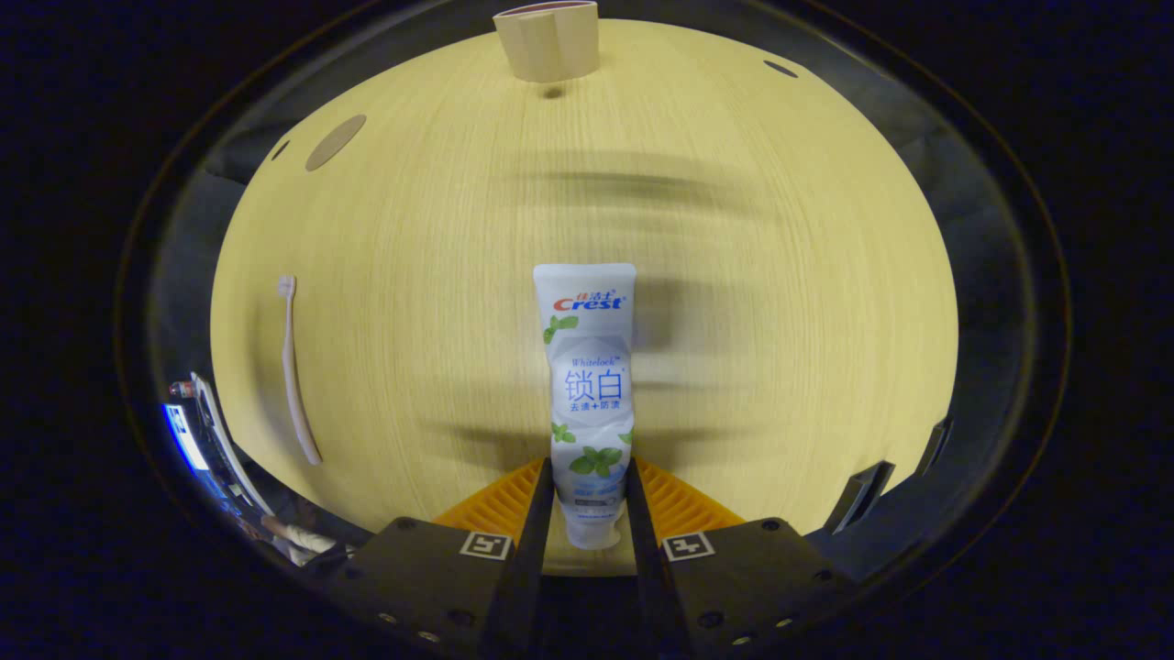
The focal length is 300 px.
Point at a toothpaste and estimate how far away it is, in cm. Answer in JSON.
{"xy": [584, 291], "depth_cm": 11.4}
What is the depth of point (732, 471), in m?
0.129
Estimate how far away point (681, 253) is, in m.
0.126
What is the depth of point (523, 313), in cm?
13.1
